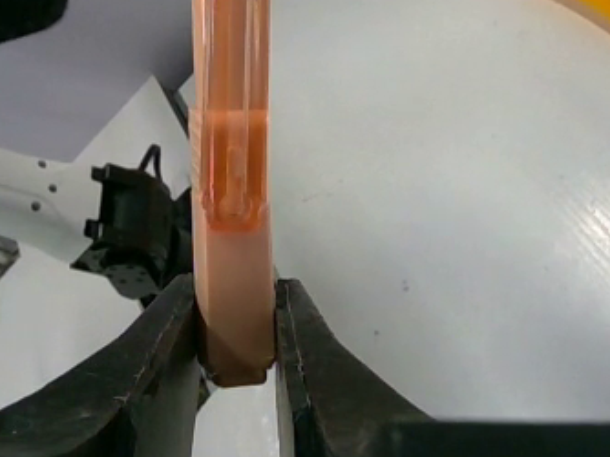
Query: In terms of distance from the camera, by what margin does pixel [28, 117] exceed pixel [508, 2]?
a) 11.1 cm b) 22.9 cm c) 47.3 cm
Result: b)
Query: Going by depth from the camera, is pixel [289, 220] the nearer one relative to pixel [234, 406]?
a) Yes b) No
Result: b)
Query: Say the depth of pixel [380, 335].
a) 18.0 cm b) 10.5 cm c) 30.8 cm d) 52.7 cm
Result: d)
